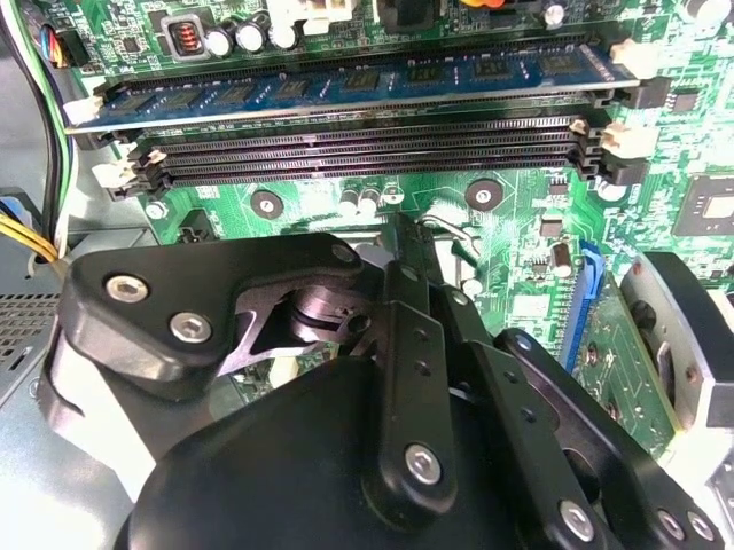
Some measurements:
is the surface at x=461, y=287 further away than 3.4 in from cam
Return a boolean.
True
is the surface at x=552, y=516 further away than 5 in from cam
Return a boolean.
False
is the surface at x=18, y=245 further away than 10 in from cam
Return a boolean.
False
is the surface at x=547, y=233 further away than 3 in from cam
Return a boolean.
True
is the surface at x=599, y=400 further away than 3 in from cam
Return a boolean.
True
